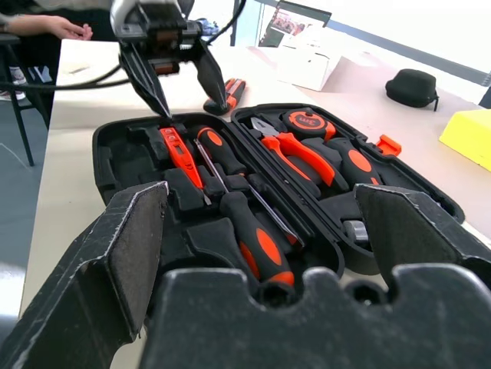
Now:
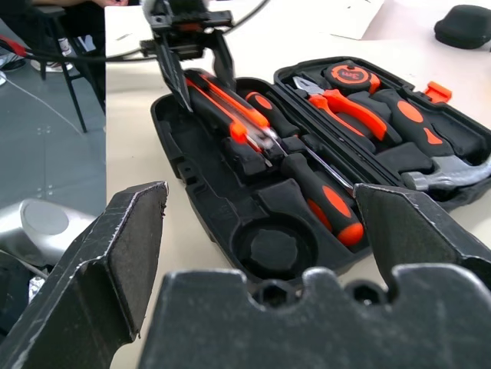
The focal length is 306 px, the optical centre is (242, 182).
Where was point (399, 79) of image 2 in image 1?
[353, 129]
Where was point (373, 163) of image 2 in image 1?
[315, 208]
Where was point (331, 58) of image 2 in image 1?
[291, 104]
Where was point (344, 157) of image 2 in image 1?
[287, 200]
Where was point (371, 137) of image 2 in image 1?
[319, 182]
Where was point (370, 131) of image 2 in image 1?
[319, 176]
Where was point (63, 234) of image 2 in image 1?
out of view
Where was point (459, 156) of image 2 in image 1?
hidden
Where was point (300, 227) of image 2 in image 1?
hidden
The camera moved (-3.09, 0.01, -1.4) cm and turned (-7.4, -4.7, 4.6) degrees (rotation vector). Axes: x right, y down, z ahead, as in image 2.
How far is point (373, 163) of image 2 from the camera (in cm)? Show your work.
Same point in image 1: (315, 208)
Lens distortion: small
Without the rotation = (315, 208) rotated by (7.4, 4.7, -4.6) degrees = (342, 161)
Parallax in x = 342 - 373 = -31 px
Pixels from centre = 342 - 242 = 100 px
Depth = (focal length × move right - pixels from centre × move ahead) / parallax = (306 × (-3.09) - 100 × (-1.4)) / (-31) = (-945.54 - (-140)) / (-31) = -805.54 / (-31) = 26.0 cm
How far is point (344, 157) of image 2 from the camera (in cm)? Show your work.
Same point in image 1: (287, 200)
Lens distortion: small
Without the rotation = (287, 200) rotated by (7.4, 4.7, -4.6) degrees = (313, 156)
Parallax in x = 313 - 344 = -31 px
Pixels from centre = 313 - 242 = 71 px
Depth = (focal length × move right - pixels from centre × move ahead) / parallax = (306 × (-3.09) - 71 × (-1.4)) / (-31) = (-945.54 - (-99.4)) / (-31) = -846.14 / (-31) = 27.3 cm
